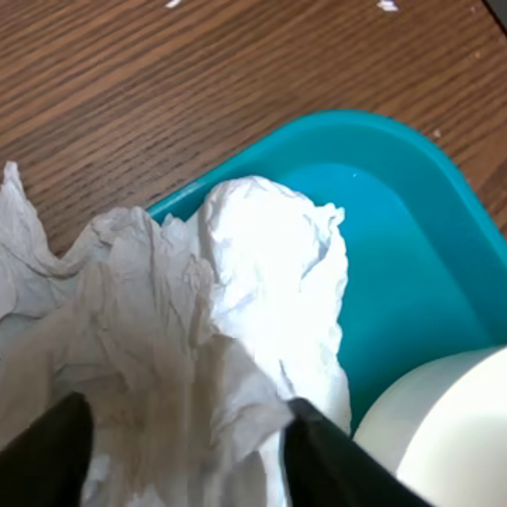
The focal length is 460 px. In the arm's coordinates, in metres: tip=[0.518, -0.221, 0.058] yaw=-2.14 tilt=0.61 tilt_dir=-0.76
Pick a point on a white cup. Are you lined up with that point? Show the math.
White cup: at (504, 421)
Spot straight below the gripper: (178, 408)
Offset right in the picture ≈ 0.085 m
Offset up in the picture ≈ -0.006 m
Picture right, in the arm's axes = (cos(yaw), sin(yaw)) = (cos(-2.14), sin(-2.14)) = (-0.539, -0.842)
Picture up, in the arm's axes = (-sin(yaw), cos(yaw)) = (0.842, -0.539)
Move = offset right × picture right + offset up × picture up = 0.085 × (-0.539, -0.842) + (-0.006) × (0.842, -0.539) = (-0.051, -0.068) m
Target = tip + move = (0.518, -0.221) + (-0.051, -0.068) = (0.467, -0.289) m
Length of the move = √((-0.051)² + (-0.068)²) = 0.085 m
Lined up (within 0.02 m)? 0.085 ≥ 0.02, so no
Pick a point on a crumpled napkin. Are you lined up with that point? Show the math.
Crumpled napkin: at (188, 310)
Spot straight below the gripper: (178, 408)
Offset right in the picture ≈ 0.003 m
Offset up in the picture ≈ 0.022 m
Picture right, in the arm's axes = (cos(yaw), sin(yaw)) = (cos(-2.14), sin(-2.14)) = (-0.539, -0.842)
Picture up, in the arm's axes = (-sin(yaw), cos(yaw)) = (0.842, -0.539)
Move = offset right × picture right + offset up × picture up = 0.003 × (-0.539, -0.842) + 0.022 × (0.842, -0.539) = (0.017, -0.014) m
Target = tip + move = (0.518, -0.221) + (0.017, -0.014) = (0.535, -0.235) m
Length of the move = √(0.017² + (-0.014)²) = 0.022 m
Lined up (within 0.02 m)? 0.022 ≥ 0.02, so no
